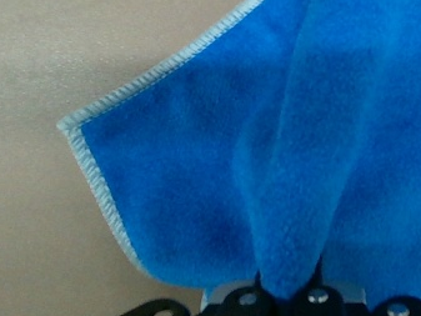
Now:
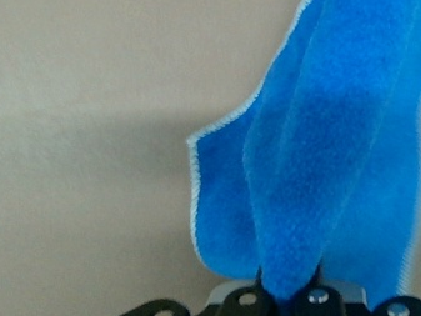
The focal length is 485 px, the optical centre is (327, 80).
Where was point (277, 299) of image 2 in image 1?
on the gripper
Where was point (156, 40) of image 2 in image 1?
out of view
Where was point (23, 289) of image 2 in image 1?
[18, 239]
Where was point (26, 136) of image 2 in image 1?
[20, 49]
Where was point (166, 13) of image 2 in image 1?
out of view
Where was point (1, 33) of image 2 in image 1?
out of view
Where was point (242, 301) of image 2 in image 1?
on the gripper
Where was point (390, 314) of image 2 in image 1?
on the gripper
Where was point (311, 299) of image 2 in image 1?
on the gripper
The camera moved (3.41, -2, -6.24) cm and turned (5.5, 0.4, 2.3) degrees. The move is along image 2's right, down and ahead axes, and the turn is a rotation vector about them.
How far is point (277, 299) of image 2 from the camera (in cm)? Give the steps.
Match in image 1: it moves with the camera, so can't triangulate
Depth by eye ≈ 12.4 cm
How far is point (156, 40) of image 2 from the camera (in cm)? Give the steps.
Match in image 1: out of view, so can't triangulate
Depth by eye ≈ 26.9 cm
